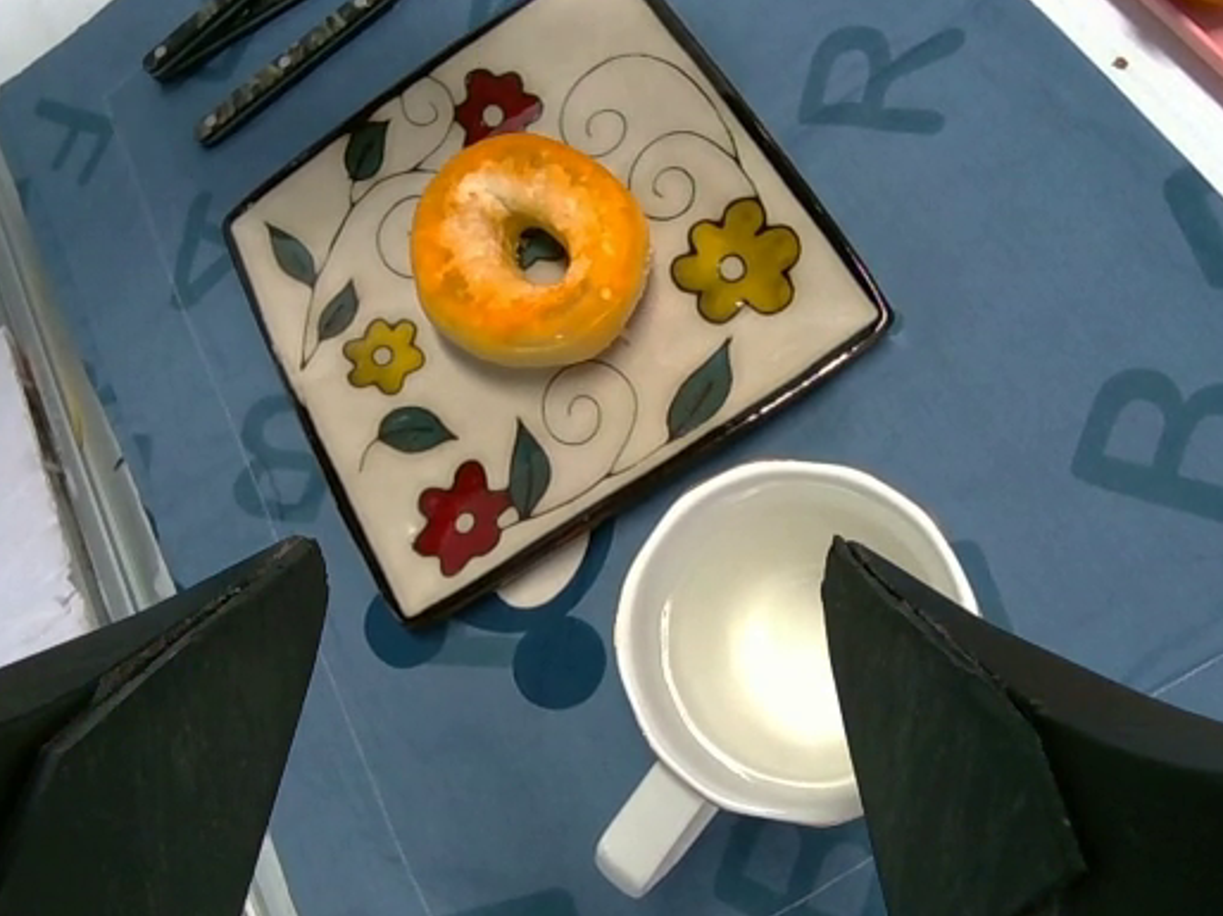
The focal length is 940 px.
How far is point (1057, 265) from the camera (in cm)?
32.6
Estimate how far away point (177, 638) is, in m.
0.10
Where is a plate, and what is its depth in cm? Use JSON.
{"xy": [465, 467], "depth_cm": 35.9}
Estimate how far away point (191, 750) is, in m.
0.10
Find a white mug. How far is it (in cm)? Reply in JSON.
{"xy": [724, 669], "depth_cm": 24.0}
